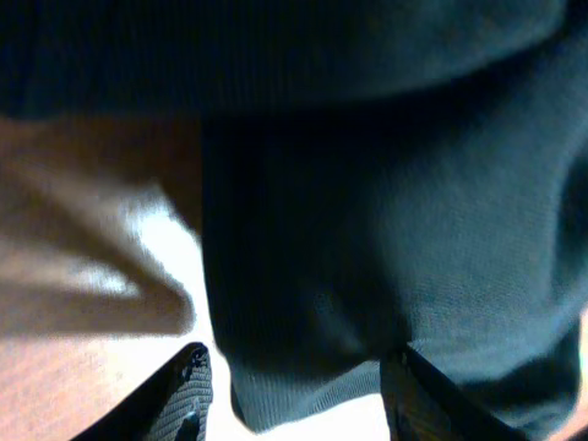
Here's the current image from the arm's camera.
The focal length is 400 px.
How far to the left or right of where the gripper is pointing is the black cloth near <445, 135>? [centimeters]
It's 3 cm to the right.
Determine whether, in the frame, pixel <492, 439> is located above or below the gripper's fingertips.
Pixel <492, 439> appears below the gripper's fingertips in the frame.
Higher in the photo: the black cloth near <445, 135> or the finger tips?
In the photo, the black cloth near <445, 135> appears higher than the finger tips.
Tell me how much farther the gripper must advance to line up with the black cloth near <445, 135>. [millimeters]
I'd say 16 mm.
